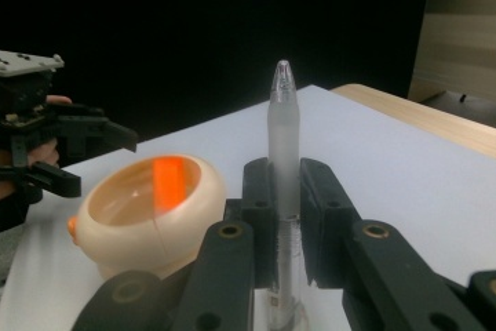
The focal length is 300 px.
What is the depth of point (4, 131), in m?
0.268
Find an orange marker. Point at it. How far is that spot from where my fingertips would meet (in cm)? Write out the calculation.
Where the fingertips would meet: at (280, 182), depth ≈ 11.2 cm
Orange marker: at (168, 166), depth ≈ 23.5 cm
Ahead = object depth - fingertip depth = 23.5 - 11.2 = 12.3 cm
Right of the fingertips ≈ -7.8 cm
Down from the fingertips ≈ -0.6 cm
Distance = sqrt(ahead^2 + right^2 + down^2) = sqrt(12.3^2 + (-7.8)^2 + (-0.6)^2) = 14.6 cm
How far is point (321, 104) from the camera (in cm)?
50.6
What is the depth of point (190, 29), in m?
0.793
